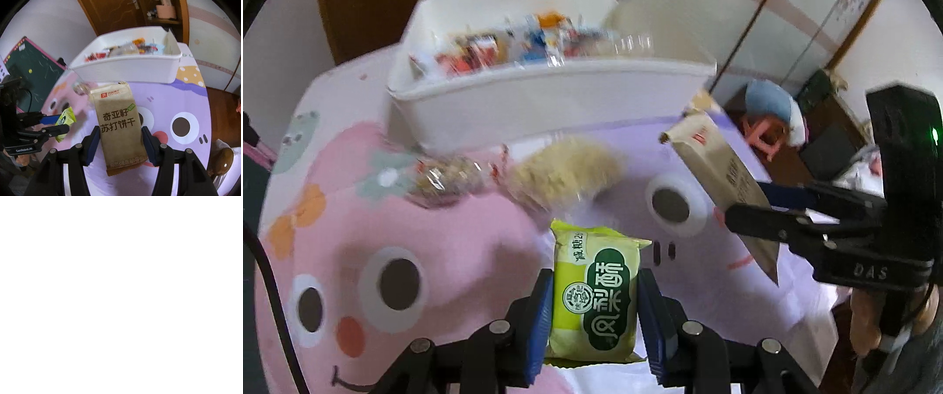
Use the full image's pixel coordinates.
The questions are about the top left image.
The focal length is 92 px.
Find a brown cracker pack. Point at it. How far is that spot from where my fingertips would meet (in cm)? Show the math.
Where the fingertips would meet: pixel (121, 129), depth: about 12.9 cm
Brown cracker pack: pixel (120, 126), depth: about 11.0 cm
Forward = object depth - fingertip depth = 11.0 - 12.9 = -1.9 cm
Right of the fingertips: about -0.1 cm
Down from the fingertips: about -0.9 cm
Total distance = sqrt(forward^2 + right^2 + down^2) = sqrt((-1.9)^2 + (-0.1)^2 + (-0.9)^2) = 2.1 cm
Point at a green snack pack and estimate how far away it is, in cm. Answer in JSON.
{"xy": [66, 122], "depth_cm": 14.8}
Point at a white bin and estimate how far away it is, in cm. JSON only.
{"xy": [128, 72], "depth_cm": 20.9}
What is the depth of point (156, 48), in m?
0.247
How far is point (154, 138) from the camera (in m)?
0.089
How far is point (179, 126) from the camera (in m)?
0.149
